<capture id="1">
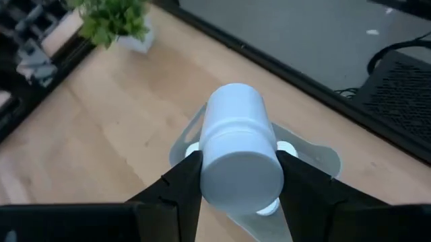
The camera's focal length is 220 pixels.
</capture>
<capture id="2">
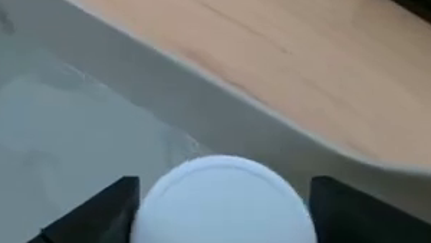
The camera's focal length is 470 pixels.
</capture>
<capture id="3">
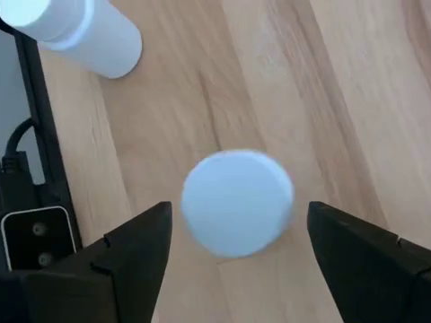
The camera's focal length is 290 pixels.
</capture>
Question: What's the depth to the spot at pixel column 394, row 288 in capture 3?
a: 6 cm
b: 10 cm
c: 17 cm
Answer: a

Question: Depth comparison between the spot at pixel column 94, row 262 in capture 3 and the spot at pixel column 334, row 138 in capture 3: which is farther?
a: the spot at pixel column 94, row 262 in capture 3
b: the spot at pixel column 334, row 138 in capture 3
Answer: b

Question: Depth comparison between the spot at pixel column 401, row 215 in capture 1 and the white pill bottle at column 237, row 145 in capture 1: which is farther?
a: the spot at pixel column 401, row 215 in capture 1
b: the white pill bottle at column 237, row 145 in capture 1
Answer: b

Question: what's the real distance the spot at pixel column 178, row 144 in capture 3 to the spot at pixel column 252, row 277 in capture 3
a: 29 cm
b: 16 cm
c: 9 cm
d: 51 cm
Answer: c

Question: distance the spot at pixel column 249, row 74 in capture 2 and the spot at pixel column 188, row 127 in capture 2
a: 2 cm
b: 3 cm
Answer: b

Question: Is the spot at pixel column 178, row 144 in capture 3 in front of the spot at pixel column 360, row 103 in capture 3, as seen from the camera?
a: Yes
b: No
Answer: b

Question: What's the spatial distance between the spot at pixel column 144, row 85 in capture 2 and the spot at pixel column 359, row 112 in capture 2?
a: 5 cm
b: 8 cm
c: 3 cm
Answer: b

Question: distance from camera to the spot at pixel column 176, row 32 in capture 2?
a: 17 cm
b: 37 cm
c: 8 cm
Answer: a

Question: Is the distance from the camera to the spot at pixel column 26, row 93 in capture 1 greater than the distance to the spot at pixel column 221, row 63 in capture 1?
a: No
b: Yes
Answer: b

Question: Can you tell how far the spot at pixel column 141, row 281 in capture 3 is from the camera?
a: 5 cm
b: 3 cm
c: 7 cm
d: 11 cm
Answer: c

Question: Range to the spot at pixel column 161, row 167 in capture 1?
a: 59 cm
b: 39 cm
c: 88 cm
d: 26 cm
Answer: b

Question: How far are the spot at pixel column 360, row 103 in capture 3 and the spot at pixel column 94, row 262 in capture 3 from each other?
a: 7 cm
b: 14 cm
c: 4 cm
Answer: b

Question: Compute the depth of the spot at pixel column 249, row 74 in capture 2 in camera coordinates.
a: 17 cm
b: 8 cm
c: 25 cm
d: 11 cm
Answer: a

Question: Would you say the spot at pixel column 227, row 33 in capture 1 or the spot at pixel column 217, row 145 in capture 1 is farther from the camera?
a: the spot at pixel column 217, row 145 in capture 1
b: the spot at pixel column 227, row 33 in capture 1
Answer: b

